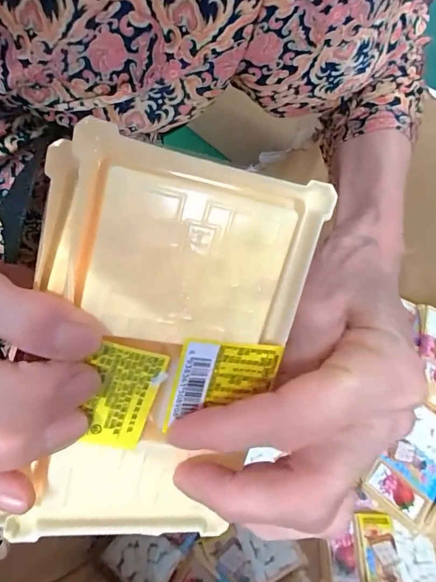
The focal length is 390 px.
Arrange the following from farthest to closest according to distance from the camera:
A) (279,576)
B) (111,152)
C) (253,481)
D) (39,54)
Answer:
(279,576) > (39,54) > (253,481) > (111,152)

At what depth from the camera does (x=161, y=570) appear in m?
0.43

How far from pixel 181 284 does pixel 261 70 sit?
14.9 centimetres

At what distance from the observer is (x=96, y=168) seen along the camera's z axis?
10.4 centimetres

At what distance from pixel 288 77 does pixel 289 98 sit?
1.9 centimetres

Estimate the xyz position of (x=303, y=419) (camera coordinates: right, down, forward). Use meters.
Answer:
(0.025, 0.038, 0.119)

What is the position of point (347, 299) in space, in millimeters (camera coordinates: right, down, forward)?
(48, 3, 147)

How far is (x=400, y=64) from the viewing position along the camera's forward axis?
0.816ft

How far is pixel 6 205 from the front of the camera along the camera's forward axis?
0.788 feet

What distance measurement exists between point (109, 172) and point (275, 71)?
0.15m

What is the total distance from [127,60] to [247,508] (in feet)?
0.67

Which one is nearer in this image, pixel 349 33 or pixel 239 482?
pixel 239 482

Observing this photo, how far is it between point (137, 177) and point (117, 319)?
0.04 metres

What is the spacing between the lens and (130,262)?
11.5cm

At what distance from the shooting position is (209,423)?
12.8 cm

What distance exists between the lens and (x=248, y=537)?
0.46 metres

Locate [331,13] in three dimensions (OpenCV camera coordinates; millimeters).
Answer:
(53, -130, 176)

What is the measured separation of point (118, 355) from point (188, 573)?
40.5 centimetres

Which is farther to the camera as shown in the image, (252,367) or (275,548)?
(275,548)

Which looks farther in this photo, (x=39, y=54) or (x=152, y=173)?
(x=39, y=54)

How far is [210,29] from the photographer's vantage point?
166mm

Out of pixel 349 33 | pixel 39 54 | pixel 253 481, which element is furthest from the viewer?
pixel 349 33

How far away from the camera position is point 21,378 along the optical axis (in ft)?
0.34
